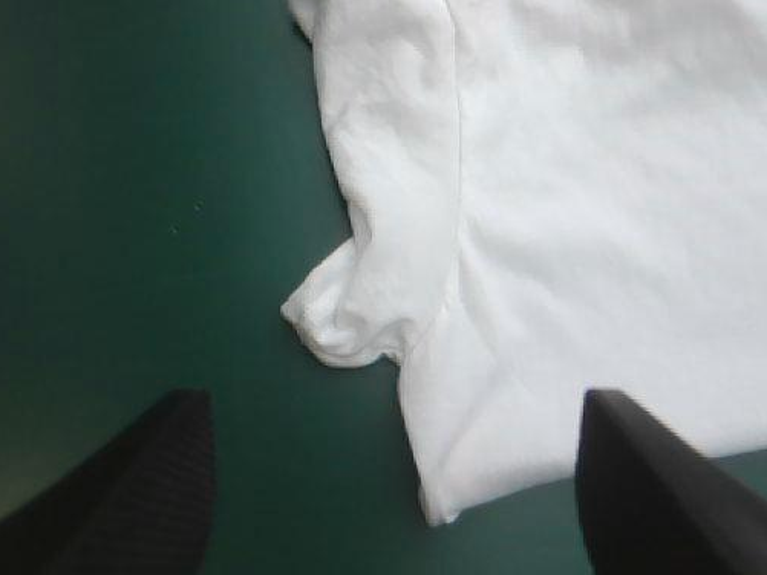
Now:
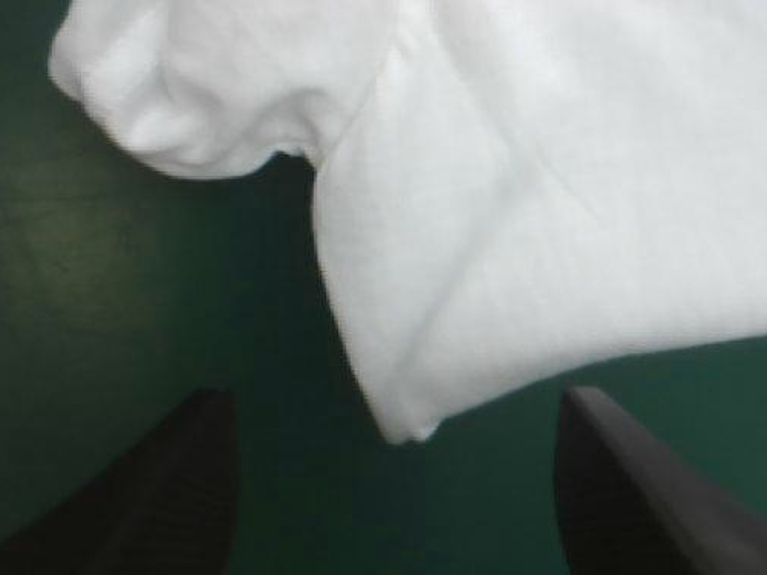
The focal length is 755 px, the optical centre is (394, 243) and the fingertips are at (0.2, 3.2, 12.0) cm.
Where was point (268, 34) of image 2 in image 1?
[390, 293]
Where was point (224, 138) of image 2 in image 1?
[362, 341]
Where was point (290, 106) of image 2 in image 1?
[395, 327]
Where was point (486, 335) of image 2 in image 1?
[484, 458]
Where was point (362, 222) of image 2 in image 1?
[423, 387]
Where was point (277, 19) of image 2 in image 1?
[395, 287]
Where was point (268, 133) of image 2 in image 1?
[381, 342]
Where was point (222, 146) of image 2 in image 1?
[361, 345]
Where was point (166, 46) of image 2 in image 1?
[342, 299]
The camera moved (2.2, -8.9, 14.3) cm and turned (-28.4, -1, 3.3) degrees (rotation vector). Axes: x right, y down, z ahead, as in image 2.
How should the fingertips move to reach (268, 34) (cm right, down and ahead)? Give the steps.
In image 1: (390, 293)
Lens distortion: small
Without the rotation = (390, 293) rotated by (28.4, 1, -3.3) degrees = (395, -103)
Parallax in y = -103 - 34 = -137 px
Pixels from centre = -103 - 243 = -346 px
Depth = (focal length * move down - pixels from centre * move ahead) / parallax = (755 * (-8.9) - (-346) * 14.3) / (-137) = (-6719.5 - (-4947.8)) / (-137) = -1771.7 / (-137) = 12.9 cm
Right of the camera = (x - centre x) * depth / focal length = (268 - 394) * 12.9 / 755 = -2.2 cm
Down from the camera = (y - centre y) * depth / focal length = (34 - 243) * 12.9 / 755 = -3.6 cm
Offset = (right, down, depth) - fingertips = (-2.2, -3.6, 12.9) - (0.2, 3.2, 12.0) = (-2.4, -6.8, 0.9) cm
Would closing now pinch that exact spot? no
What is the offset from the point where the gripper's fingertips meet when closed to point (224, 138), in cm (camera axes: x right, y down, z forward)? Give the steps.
In image 1: (362, 341)
Lens distortion: small
Without the rotation = (362, 341) rotated by (28.4, 1, -3.3) degrees = (368, -45)
Parallax in y = -45 - 138 = -183 px
Pixels from centre = -45 - 243 = -288 px
Depth = (focal length * move down - pixels from centre * move ahead) / parallax = (755 * (-8.9) - (-288) * 14.3) / (-183) = (-6719.5 - (-4118.4)) / (-183) = -2601.1 / (-183) = 14.2 cm
Right of the camera = (x - centre x) * depth / focal length = (224 - 394) * 14.2 / 755 = -3.2 cm
Down from the camera = (y - centre y) * depth / focal length = (138 - 243) * 14.2 / 755 = -2.0 cm
Offset = (right, down, depth) - fingertips = (-3.2, -2.0, 14.2) - (0.2, 3.2, 12.0) = (-3.4, -5.2, 2.2) cm
Would closing now pinch that exact spot? no
